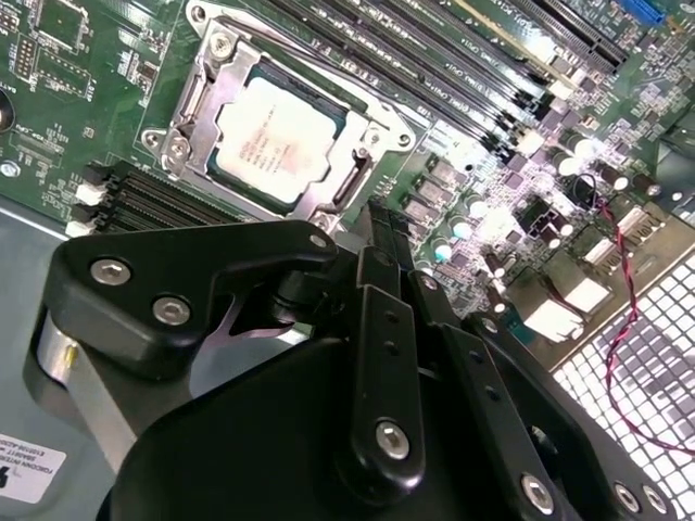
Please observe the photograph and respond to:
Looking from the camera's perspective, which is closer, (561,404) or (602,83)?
(561,404)

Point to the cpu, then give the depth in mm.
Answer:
(277, 140), 178 mm

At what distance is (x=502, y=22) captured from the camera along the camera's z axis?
0.160 meters

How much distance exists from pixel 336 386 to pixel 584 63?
16.4cm

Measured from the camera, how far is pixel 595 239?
0.197m

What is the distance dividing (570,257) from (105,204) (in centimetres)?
21.4

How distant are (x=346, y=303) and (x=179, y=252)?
0.038m

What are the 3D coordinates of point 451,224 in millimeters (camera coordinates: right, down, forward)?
(49, -16, 202)

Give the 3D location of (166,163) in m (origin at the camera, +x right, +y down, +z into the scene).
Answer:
(-0.078, -0.041, 0.187)

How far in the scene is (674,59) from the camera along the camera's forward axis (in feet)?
0.551

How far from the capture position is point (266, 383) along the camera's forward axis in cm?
7.1

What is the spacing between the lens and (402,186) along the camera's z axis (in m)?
0.196

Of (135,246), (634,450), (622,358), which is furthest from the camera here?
(622,358)

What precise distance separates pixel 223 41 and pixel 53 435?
5.91 inches

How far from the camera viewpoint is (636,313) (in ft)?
0.591

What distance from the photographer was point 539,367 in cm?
10.8

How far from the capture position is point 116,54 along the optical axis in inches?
6.67

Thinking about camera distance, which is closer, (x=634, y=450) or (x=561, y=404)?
(x=561, y=404)
